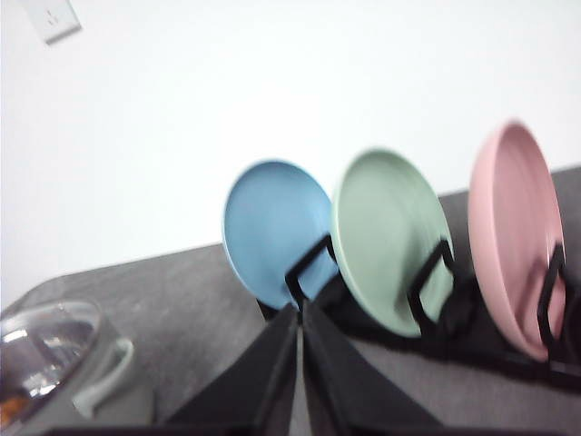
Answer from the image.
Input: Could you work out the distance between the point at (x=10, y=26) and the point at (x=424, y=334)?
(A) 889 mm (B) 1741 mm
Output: A
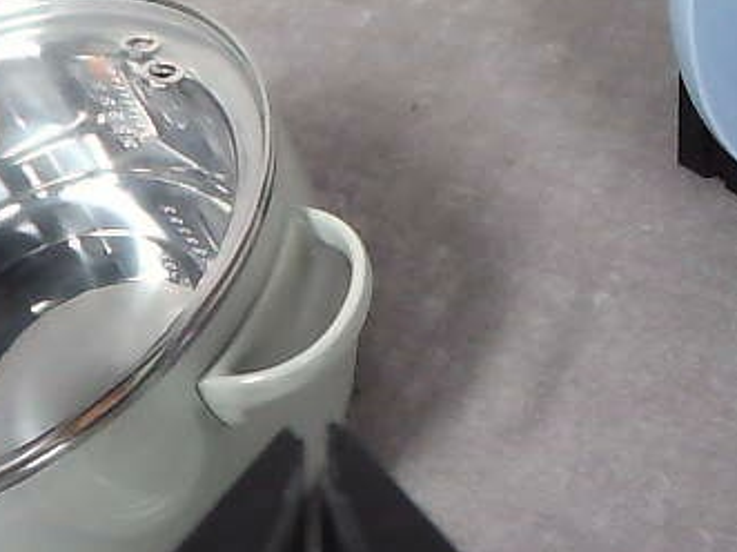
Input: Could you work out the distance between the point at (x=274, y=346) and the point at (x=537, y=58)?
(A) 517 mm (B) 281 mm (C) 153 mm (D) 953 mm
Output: B
